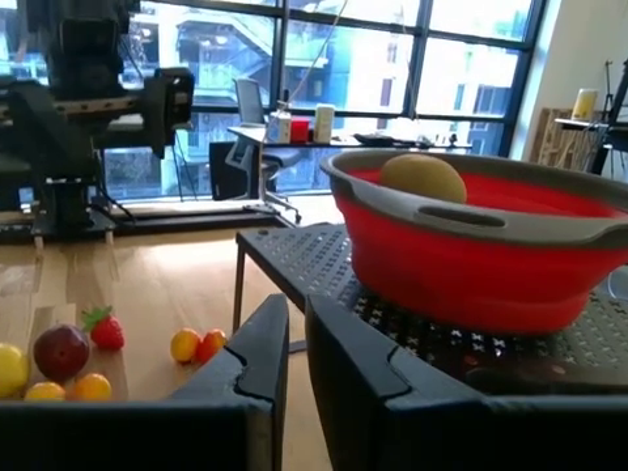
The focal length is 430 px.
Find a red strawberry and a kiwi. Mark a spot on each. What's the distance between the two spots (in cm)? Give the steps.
Red strawberry: pixel (104, 327), depth ≈ 42.7 cm
Kiwi: pixel (418, 174), depth ≈ 29.3 cm
Gap across the image ≈ 30.0 cm
Depth gap = 42.7 - 29.3 = 13.4 cm
Distance = sqrt(gap across the image^2 + depth gap^2) = sqrt(30.0^2 + 13.4^2) = 32.9 cm
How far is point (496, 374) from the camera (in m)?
0.184
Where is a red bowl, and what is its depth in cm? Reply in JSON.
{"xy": [493, 263], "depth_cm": 18.9}
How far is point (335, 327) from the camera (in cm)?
8.4
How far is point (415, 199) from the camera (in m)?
0.195
